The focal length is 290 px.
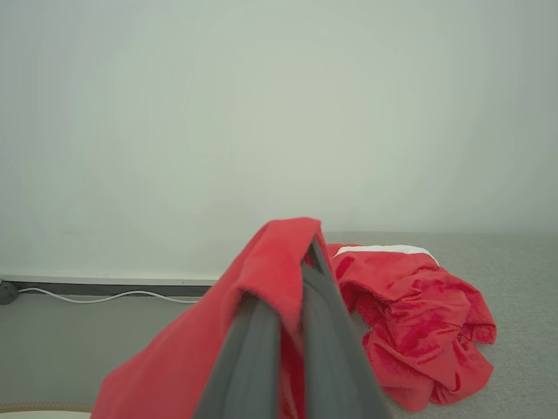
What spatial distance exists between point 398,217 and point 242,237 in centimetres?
36.8

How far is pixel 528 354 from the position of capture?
0.956ft

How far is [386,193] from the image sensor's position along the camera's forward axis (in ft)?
2.077

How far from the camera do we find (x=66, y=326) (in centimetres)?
60.6

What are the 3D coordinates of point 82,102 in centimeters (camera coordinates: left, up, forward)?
(36.7, 20.1, 53.2)

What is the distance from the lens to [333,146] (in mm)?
580

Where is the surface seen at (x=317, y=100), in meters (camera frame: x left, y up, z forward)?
(-0.071, 0.202, 0.533)

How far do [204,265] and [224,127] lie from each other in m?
0.361

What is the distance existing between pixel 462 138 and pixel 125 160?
2.241 ft

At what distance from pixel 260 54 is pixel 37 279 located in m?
0.744

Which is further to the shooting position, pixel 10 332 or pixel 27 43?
pixel 10 332

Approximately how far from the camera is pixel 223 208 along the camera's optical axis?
657 mm

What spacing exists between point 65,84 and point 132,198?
0.247 m

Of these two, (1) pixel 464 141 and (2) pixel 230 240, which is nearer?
(1) pixel 464 141

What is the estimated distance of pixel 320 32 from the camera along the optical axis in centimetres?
47.1

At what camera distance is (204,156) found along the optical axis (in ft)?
1.943

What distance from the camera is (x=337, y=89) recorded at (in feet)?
1.712

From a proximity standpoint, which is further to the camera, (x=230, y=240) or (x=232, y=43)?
(x=230, y=240)

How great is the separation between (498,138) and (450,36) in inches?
9.16

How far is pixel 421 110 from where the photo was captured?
53.6cm

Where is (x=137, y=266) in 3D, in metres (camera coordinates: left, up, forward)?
(0.362, -0.147, 0.741)
